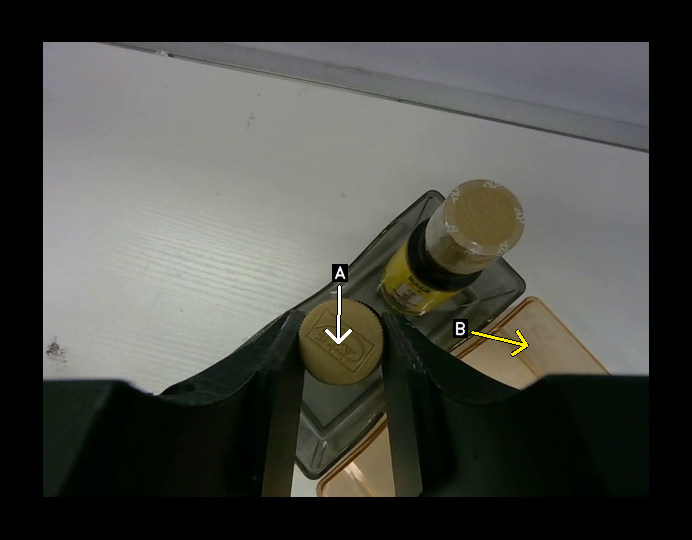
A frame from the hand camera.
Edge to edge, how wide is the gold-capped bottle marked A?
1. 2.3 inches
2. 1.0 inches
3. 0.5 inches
2
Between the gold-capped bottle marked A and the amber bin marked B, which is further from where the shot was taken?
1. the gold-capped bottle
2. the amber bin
2
